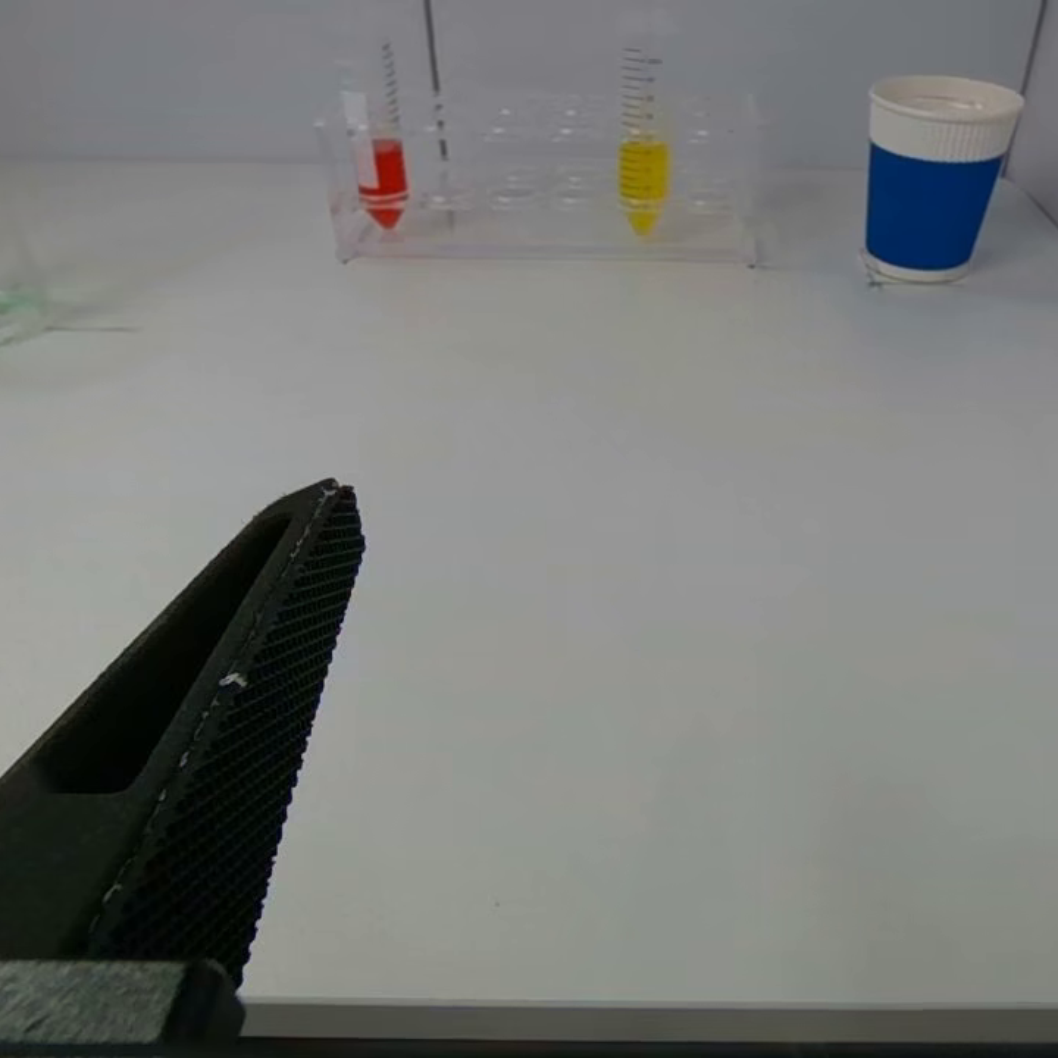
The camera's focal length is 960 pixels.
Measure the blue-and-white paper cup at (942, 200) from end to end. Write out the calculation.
Actual size ≈ 11.0 cm
Edges: (940, 281), (947, 77)
Size in the image = √((947 - 940)² + (281 - 77)²) = 204 px
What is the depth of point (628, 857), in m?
0.245
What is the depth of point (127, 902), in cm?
6.8
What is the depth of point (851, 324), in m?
0.485
